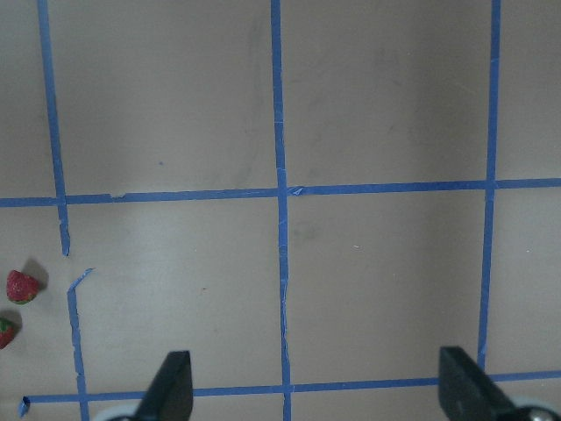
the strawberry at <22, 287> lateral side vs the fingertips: left
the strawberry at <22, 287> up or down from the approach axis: down
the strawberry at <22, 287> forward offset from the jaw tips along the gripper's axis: 26.5 centimetres
